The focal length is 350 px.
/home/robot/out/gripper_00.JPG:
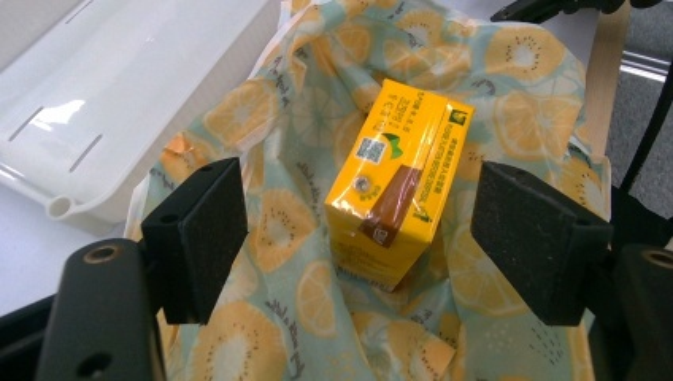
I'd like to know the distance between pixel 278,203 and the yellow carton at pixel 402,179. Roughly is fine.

Around 77 millimeters.

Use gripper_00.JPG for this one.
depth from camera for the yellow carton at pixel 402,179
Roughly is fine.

That's 125 millimeters.

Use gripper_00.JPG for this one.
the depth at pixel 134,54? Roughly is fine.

About 299 millimeters from the camera.

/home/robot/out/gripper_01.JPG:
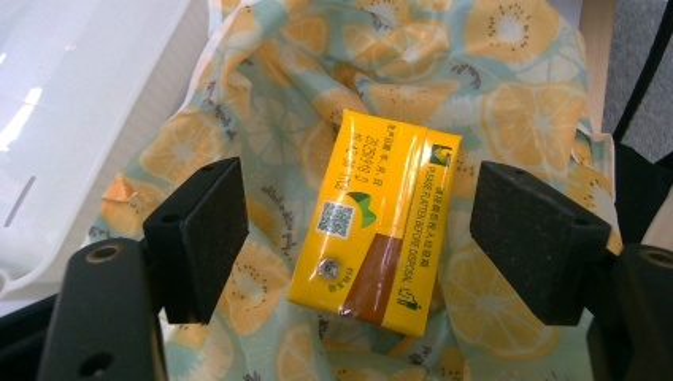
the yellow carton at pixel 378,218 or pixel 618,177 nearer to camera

The yellow carton at pixel 378,218 is closest.

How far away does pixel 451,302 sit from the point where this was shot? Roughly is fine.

153 millimeters, roughly.

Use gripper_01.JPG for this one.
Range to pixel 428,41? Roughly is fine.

The depth is 190 millimeters.

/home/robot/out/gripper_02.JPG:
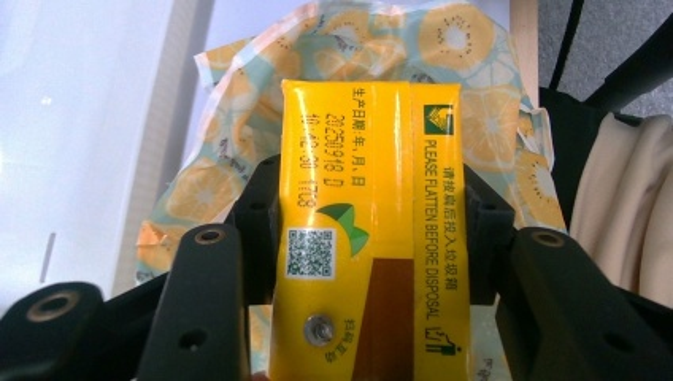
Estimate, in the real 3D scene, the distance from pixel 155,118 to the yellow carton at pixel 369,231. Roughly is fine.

approx 209 millimeters

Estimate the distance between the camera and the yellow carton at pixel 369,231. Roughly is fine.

83 millimeters, roughly.

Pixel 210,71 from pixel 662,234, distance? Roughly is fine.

I get 384 millimeters.

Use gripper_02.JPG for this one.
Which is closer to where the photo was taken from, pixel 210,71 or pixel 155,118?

Going with pixel 210,71.

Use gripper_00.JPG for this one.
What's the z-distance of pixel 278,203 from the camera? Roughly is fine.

That's 179 millimeters.

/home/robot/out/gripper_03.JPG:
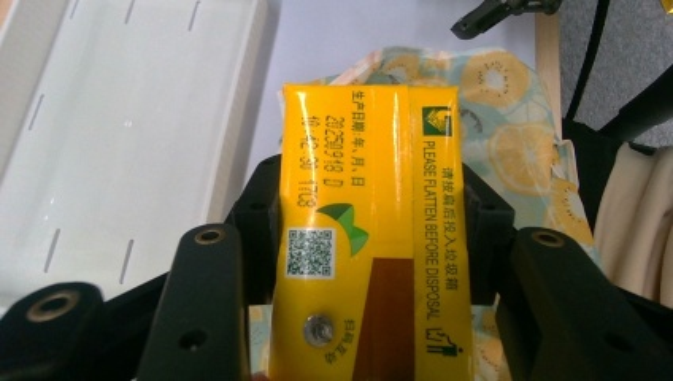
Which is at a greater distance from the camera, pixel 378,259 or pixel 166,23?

Pixel 166,23, by depth.

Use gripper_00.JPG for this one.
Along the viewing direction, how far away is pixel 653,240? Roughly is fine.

Looks like 335 millimeters.

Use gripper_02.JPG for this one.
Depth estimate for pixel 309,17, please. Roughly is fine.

181 millimeters from the camera.

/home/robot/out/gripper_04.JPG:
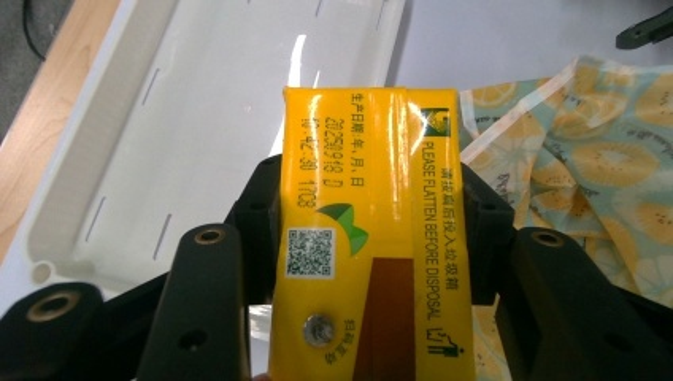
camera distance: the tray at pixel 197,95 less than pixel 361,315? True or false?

False.

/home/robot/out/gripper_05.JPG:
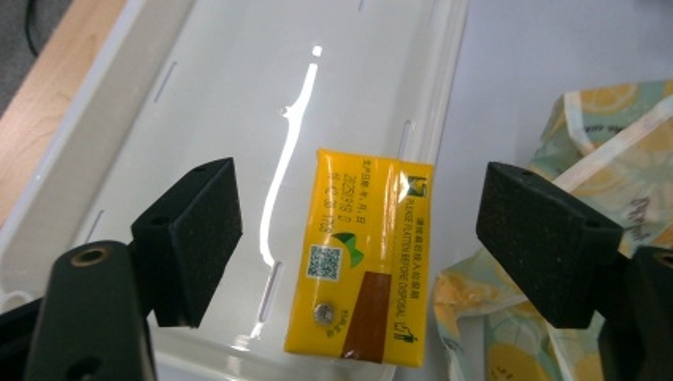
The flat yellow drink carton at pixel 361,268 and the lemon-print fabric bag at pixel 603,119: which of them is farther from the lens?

That's the lemon-print fabric bag.

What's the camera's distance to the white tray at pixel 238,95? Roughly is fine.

Looks like 243 millimeters.

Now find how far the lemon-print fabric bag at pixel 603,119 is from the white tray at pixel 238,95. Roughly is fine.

I'd say 213 millimeters.

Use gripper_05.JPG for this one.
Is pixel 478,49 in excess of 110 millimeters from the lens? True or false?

True.

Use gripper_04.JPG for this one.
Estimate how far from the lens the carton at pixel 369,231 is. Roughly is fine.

Its depth is about 84 millimeters.

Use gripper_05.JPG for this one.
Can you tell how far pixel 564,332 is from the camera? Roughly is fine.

Depth: 163 millimeters.

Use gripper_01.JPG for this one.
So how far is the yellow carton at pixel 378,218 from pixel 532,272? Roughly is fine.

Around 42 millimeters.

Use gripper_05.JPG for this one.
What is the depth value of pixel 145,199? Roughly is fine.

Around 219 millimeters.

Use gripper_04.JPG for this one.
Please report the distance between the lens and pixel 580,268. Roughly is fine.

I'd say 66 millimeters.

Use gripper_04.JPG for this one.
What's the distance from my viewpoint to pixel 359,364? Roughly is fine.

Pixel 359,364 sits about 76 millimeters away.

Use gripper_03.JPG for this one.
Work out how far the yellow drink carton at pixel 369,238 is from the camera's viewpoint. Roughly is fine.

The camera is 83 millimeters from the yellow drink carton at pixel 369,238.

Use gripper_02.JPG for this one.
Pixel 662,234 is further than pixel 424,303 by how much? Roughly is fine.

Just about 219 millimeters.

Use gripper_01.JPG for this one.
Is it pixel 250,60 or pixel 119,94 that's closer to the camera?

That's pixel 250,60.

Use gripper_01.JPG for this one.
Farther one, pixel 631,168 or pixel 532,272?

Looks like pixel 631,168.

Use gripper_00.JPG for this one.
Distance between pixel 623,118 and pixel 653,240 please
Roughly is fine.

Estimated: 999 millimeters.

